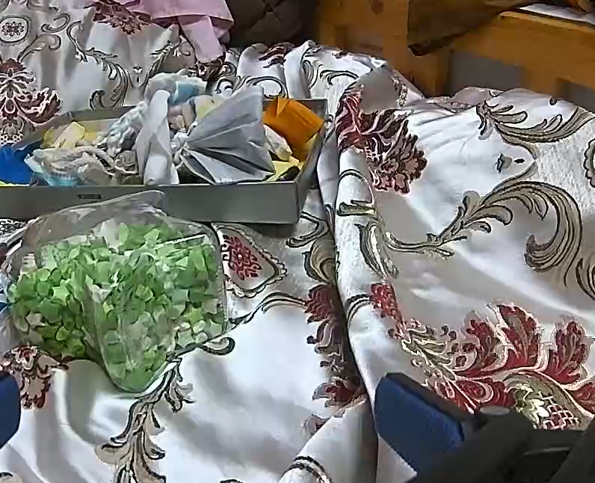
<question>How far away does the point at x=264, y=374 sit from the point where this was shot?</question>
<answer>300 millimeters, roughly.</answer>
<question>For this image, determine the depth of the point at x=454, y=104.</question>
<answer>It's 531 millimeters away.</answer>
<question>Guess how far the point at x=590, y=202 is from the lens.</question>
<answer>310 millimeters from the camera.</answer>
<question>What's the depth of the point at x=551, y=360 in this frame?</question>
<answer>Roughly 290 millimeters from the viewpoint.</answer>
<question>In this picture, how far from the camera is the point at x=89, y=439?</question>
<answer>Approximately 255 millimeters.</answer>
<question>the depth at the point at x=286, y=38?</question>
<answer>The depth is 891 millimeters.</answer>
